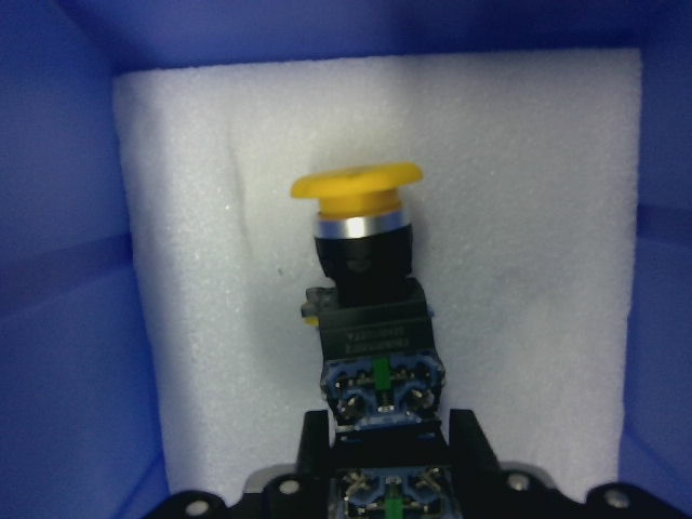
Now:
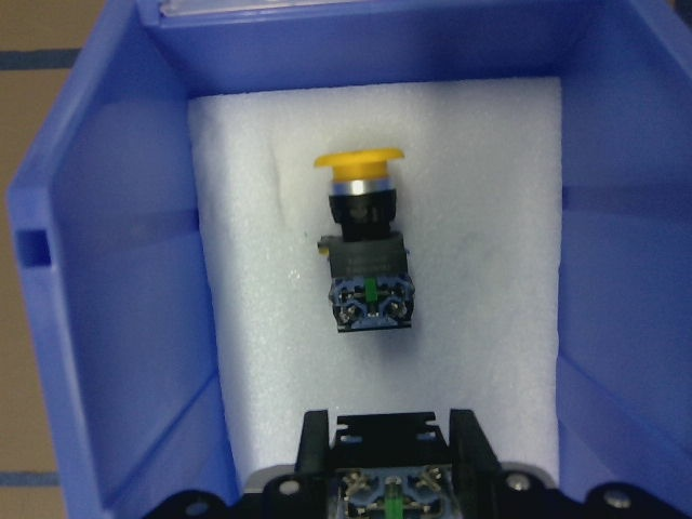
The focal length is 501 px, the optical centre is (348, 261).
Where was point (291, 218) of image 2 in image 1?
[260, 248]
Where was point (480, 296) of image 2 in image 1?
[522, 355]
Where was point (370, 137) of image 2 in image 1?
[371, 134]
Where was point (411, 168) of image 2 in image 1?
[429, 177]
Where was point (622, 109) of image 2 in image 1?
out of view
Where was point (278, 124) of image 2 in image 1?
[240, 115]
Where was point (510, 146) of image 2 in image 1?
[569, 148]
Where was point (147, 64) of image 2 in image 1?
[28, 20]
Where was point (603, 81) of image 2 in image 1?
out of view
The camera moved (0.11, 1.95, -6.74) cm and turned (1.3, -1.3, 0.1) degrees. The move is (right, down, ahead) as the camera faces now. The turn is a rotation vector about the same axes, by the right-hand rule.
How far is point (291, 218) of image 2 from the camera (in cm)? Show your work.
Same point in image 1: (260, 248)
Lens distortion: small
With the camera's turn undone = (260, 248) rotated by (-1.3, 1.3, -0.1) degrees = (272, 260)
Shift in y = 260 - 218 = 42 px
Pixels from centre = 260 - 261 = -1 px
Depth = (focal length * move down - pixels from centre * move ahead) / shift = (501 * 1.95 - (-1) * (-6.74)) / 42 = (976.95 - 6.74) / 42 = 970.21 / 42 = 23.1 cm
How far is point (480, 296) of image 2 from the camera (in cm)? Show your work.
Same point in image 1: (522, 355)
Lens distortion: small
With the camera's turn undone = (522, 355) rotated by (-1.3, 1.3, -0.1) degrees = (536, 367)
Shift in y = 367 - 296 = 71 px
Pixels from centre = 367 - 261 = 106 px
Depth = (focal length * move down - pixels from centre * move ahead) / shift = (501 * 1.95 - 106 * (-6.74)) / 71 = (976.95 - (-714.44)) / 71 = 1691.39 / 71 = 23.8 cm
